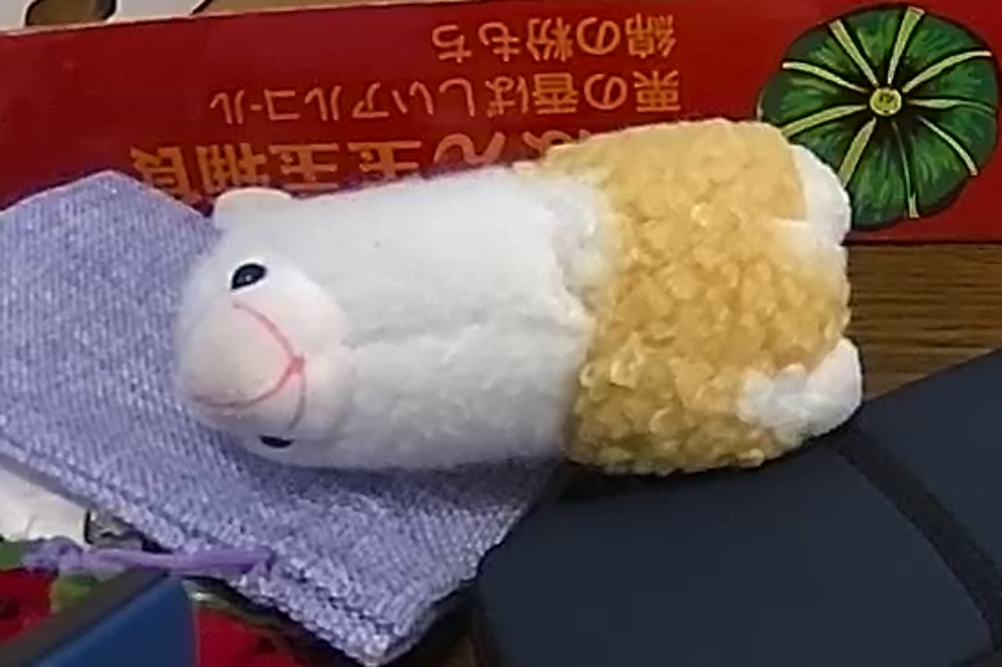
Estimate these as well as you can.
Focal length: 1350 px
Answer: to be horizontally centred in the photo, the navy pouch moves left.
camera-frame move from the plush sheep near 639,299 to the navy pouch near 709,658: 0.01 meters right, 0.05 meters down and 0.01 meters back
